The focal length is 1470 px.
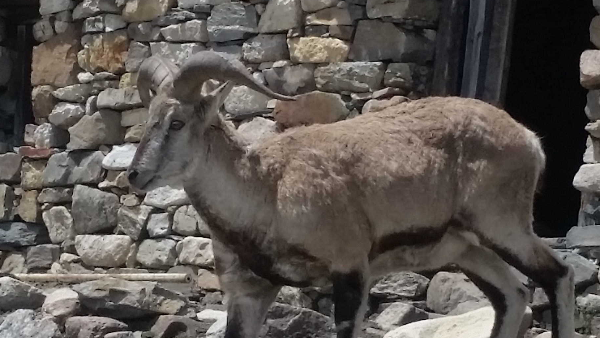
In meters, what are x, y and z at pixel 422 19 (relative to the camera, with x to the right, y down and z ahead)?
(0.80, -0.98, 9.62)

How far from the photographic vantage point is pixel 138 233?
1070 centimetres

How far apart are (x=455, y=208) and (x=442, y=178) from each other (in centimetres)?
15

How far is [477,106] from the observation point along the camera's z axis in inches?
265

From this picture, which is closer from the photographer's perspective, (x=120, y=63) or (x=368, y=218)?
(x=368, y=218)

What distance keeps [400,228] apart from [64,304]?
352cm

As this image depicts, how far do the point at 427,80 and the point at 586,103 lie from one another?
2.12 metres

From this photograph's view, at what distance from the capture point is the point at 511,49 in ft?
33.8

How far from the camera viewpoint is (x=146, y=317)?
946 cm

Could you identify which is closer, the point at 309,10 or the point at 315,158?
the point at 315,158

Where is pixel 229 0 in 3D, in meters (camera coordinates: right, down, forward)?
(-0.50, -1.20, 10.43)

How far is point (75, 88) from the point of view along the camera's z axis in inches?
444

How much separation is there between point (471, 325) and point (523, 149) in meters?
1.51

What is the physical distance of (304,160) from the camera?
6.36 meters

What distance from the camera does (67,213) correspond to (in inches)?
444

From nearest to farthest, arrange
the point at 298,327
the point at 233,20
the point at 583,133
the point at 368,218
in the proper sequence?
the point at 368,218 → the point at 298,327 → the point at 233,20 → the point at 583,133

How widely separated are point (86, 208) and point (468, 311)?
3583 mm

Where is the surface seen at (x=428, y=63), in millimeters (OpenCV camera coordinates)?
(849, -694, 9720)

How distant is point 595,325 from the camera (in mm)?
8643

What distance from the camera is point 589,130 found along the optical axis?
29.3ft

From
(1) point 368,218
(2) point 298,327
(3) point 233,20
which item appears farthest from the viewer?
(3) point 233,20

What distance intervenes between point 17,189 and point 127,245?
4.65 ft

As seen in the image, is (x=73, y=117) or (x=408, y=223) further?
(x=73, y=117)
